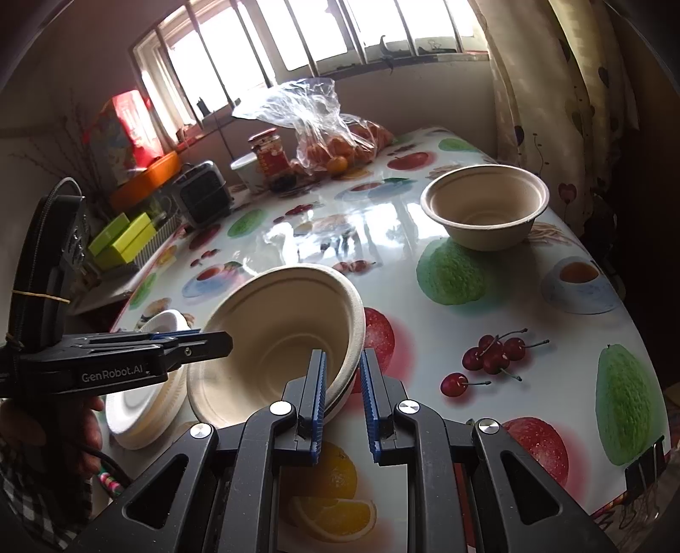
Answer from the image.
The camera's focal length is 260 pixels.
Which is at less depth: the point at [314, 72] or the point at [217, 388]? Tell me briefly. The point at [217, 388], it seems.
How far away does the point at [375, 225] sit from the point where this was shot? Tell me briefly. I'd say 12.4 inches.
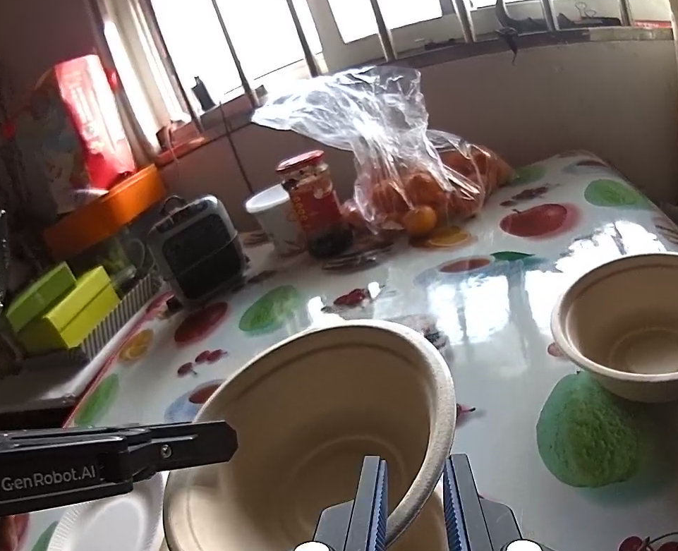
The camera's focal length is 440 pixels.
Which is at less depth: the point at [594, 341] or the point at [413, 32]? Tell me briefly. The point at [594, 341], it seems.
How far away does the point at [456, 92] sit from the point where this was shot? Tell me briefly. I'd say 26.4 inches.
